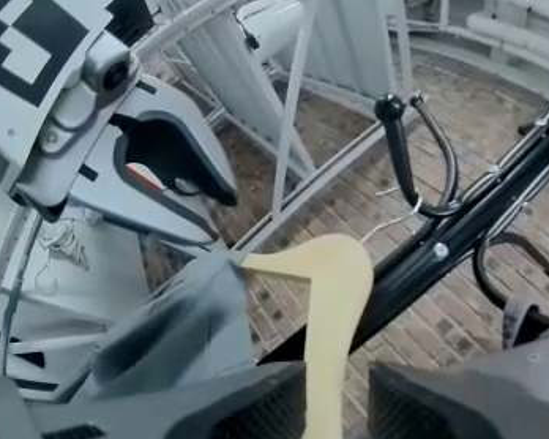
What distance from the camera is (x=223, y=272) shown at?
0.908 feet

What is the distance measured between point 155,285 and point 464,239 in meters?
1.25

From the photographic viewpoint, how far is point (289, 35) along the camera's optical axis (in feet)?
2.14

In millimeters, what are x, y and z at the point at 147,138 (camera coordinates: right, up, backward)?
(-93, 58, -169)

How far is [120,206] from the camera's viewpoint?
0.14 metres

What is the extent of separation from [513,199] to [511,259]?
1.894 feet

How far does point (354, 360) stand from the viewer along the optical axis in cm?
57.7

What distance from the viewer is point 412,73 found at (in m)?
1.02

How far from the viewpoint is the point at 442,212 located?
0.571ft

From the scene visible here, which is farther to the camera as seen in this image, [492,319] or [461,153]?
[461,153]

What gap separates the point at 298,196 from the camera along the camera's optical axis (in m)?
0.82

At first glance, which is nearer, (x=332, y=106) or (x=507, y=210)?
(x=507, y=210)

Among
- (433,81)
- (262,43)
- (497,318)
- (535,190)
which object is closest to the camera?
(535,190)

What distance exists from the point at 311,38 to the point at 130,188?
3.719ft

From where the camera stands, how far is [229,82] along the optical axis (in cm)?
90.4

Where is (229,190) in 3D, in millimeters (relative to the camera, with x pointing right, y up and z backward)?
(-34, 22, -186)

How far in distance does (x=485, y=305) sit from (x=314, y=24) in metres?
1.19

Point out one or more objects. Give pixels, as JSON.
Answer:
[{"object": "hanger", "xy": [324, 371]}]
